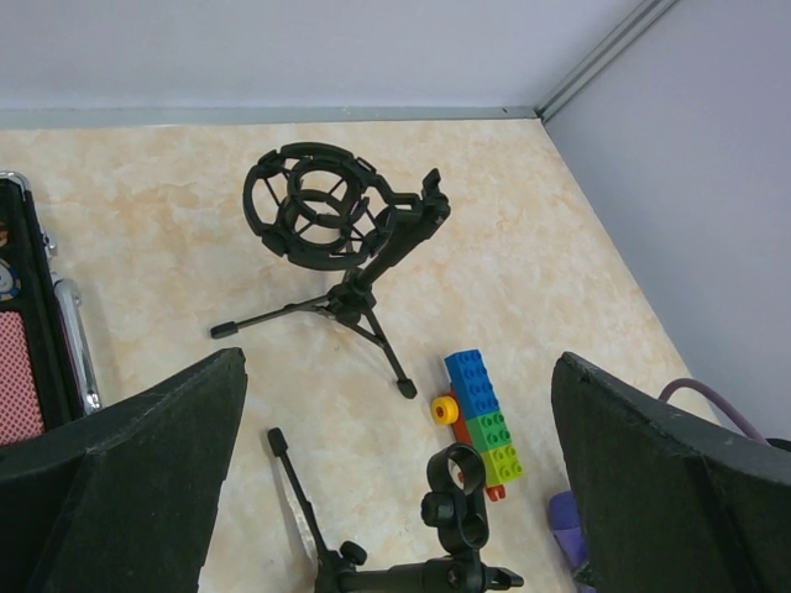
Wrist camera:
How far in the gripper's pointing direction does the black tripod stand near x=440, y=505 lie beyond the fingertips in inches? Return JSON. Answer: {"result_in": 0.6}
Determine if the black tripod stand near x=440, y=505 is positioned left of the end effector. Return JSON. Answer: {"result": false}
